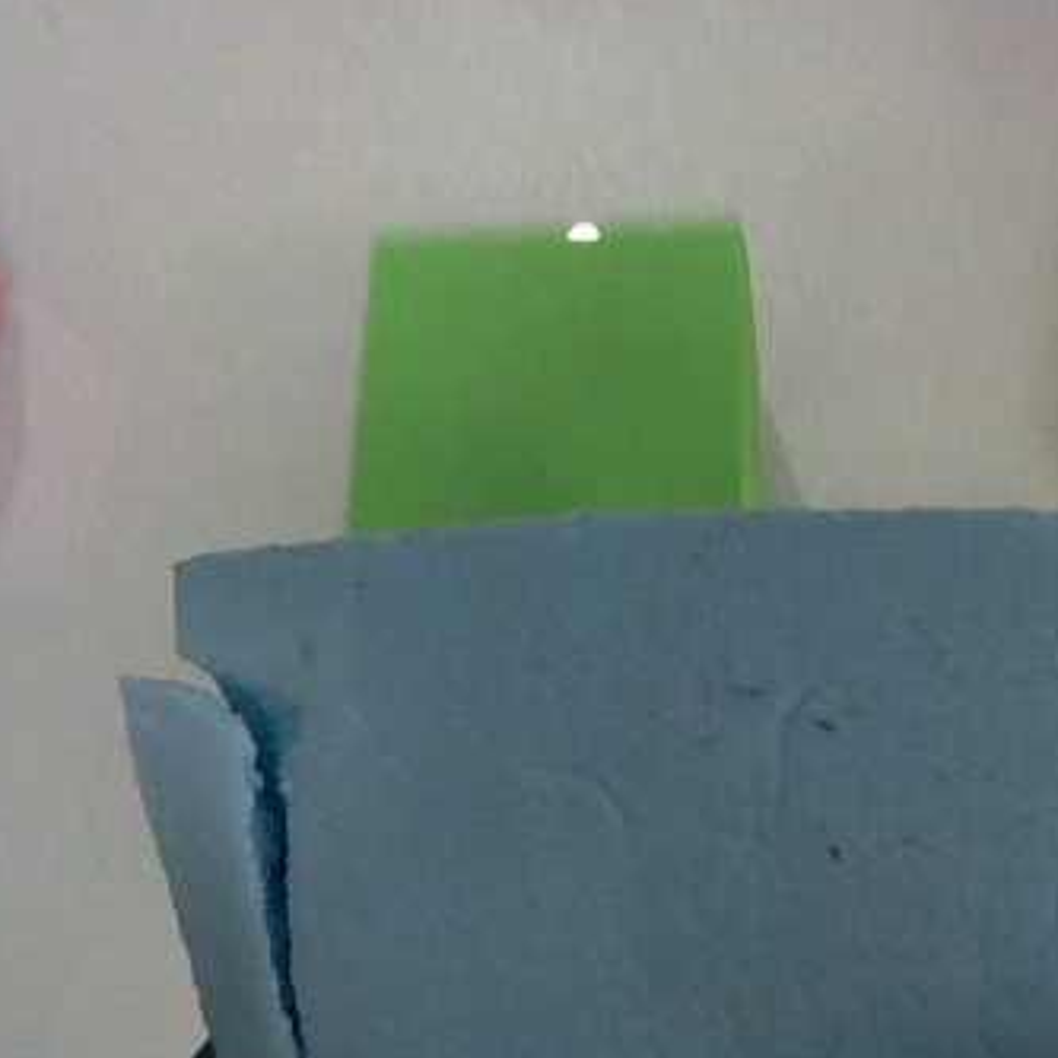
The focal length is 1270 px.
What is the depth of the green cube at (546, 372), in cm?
19.8
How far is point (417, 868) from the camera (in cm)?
6.3
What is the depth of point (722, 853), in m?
0.060
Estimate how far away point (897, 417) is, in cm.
25.3
